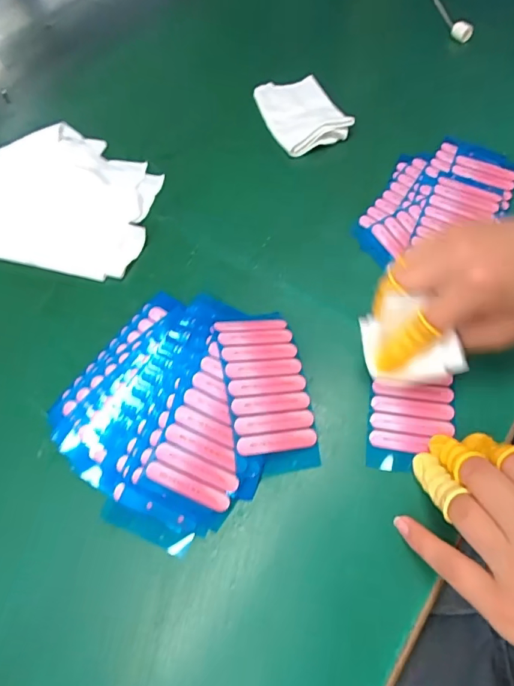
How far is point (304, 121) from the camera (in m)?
0.421
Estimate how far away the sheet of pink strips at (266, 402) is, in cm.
29.3
